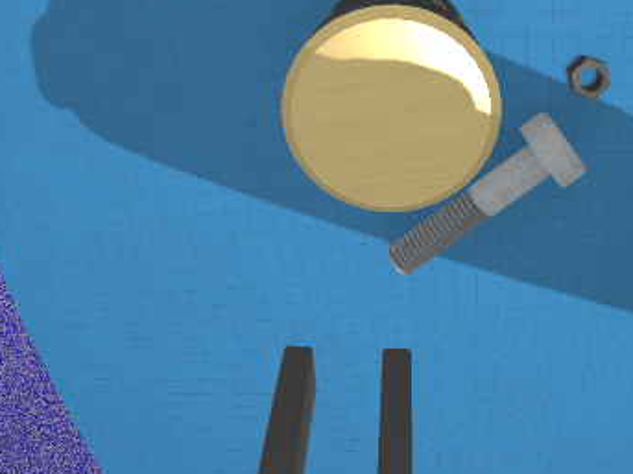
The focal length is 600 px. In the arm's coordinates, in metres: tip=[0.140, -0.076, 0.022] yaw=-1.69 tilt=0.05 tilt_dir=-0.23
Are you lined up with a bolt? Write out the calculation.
Bolt: at (491, 194)
Spot straight below the gripper: (369, 177)
Gap right in the picture ≈ 0.057 m
Gap up in the picture ≈ -0.045 m
Picture right, in the arm's axes = (cos(yaw), sin(yaw)) = (cos(-1.69), sin(-1.69)) = (-0.119, -0.993)
Picture up, in the arm's axes = (-sin(yaw), cos(yaw)) = (0.993, -0.119)
Move = gap right × picture right + gap up × picture up = 0.057 × (-0.119, -0.993) + (-0.045) × (0.993, -0.119) = (-0.051, -0.051) m
Goal = tip + move = (0.140, -0.076) + (-0.051, -0.051) = (0.089, -0.127) m
Length of the move = √((-0.051)² + (-0.051)²) = 0.072 m
Lined up (within 0.02 m)? 0.072 ≥ 0.02, so no
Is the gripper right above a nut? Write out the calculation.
Nut: at (597, 85)
Spot straight below the gripper: (369, 177)
Gap right in the picture ≈ 0.111 m
Gap up in the picture ≈ 0.009 m
Picture right, in the arm's axes = (cos(yaw), sin(yaw)) = (cos(-1.69), sin(-1.69)) = (-0.119, -0.993)
Picture up, in the arm's axes = (-sin(yaw), cos(yaw)) = (0.993, -0.119)
Move = gap right × picture right + gap up × picture up = 0.111 × (-0.119, -0.993) + 0.009 × (0.993, -0.119) = (-0.004, -0.111) m
Goal = tip + move = (0.140, -0.076) + (-0.004, -0.111) = (0.136, -0.187) m
Length of the move = √((-0.004)² + (-0.111)²) = 0.111 m
Lined up (within 0.02 m)? 0.111 ≥ 0.02, so no
